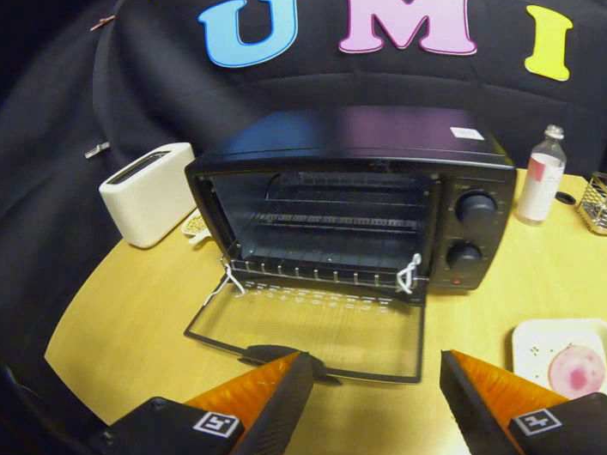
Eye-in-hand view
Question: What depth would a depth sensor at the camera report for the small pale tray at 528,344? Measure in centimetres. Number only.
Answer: 20.5

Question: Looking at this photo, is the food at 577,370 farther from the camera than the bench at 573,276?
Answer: no

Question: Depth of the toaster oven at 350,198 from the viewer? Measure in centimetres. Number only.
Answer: 45.7

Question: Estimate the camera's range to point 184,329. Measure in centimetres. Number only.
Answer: 35.0

